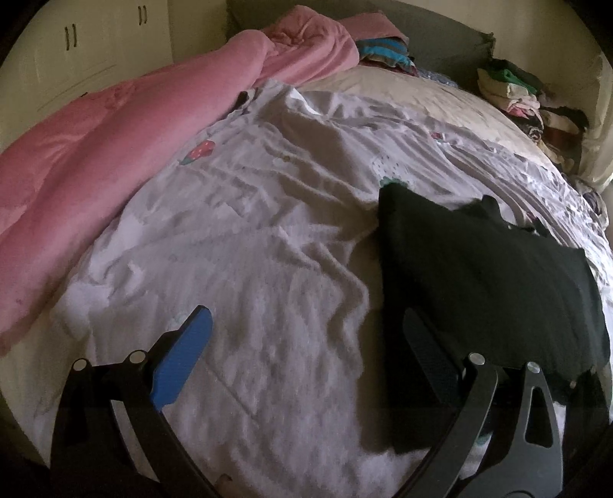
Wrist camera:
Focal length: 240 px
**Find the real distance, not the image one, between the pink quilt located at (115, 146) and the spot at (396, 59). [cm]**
151.8 cm.

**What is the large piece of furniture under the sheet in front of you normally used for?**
Sleeping on

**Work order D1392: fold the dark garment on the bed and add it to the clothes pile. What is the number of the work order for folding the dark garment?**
D1392

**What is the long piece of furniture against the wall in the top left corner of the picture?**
A pale cabinet with dark handles

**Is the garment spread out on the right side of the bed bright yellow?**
No, it's black

